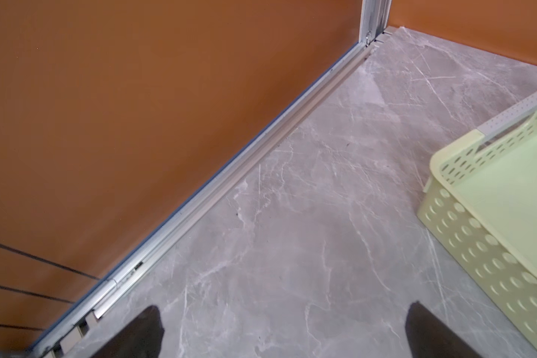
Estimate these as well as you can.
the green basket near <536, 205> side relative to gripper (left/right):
right
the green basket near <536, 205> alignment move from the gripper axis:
right: 26.5 cm, down: 5.7 cm
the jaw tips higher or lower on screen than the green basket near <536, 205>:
lower
